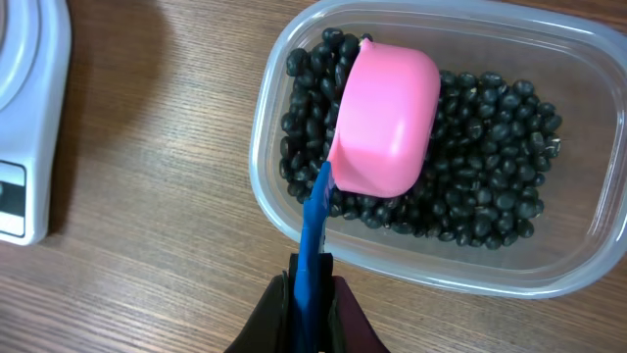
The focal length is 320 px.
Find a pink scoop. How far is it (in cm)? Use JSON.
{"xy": [388, 106], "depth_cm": 13.4}
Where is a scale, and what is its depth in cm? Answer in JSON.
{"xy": [35, 35], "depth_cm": 21.2}
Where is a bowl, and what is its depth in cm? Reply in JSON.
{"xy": [460, 25], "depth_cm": 14.2}
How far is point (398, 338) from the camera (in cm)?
21.0
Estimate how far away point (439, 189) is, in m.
0.176
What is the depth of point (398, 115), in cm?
13.4
